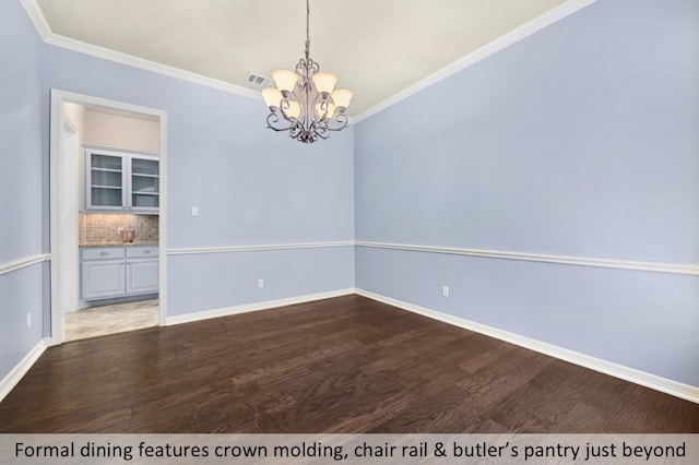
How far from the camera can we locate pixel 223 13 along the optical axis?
2404 millimetres

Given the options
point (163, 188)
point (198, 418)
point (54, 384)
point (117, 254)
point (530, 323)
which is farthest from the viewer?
point (117, 254)

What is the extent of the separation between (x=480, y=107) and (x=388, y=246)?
6.63ft

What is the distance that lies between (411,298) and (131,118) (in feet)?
16.4

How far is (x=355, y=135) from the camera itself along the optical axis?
4.76 metres

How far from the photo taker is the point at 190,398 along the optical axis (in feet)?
6.31

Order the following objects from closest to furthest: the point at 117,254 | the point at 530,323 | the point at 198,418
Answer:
1. the point at 198,418
2. the point at 530,323
3. the point at 117,254

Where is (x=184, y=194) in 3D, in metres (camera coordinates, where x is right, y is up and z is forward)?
(-1.89, 0.43, 3.38)

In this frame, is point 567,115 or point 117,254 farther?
point 117,254

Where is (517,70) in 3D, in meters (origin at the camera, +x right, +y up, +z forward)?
(1.53, 1.48, 2.71)

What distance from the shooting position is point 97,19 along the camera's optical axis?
2484 mm

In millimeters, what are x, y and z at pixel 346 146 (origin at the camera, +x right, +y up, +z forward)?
(-44, 1366, 4723)

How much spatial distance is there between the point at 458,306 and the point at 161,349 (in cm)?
297

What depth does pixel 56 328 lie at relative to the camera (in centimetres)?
276

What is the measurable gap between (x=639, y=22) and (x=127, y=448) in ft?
13.4

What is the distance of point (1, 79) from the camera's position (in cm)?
194

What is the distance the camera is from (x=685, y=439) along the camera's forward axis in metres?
1.56

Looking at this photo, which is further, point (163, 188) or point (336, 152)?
point (336, 152)

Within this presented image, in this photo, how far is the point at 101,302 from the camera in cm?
418

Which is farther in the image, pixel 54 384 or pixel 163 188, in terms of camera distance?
pixel 163 188

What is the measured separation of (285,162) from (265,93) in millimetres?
1747

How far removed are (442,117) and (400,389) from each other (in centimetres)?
286

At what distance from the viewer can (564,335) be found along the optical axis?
8.07 ft
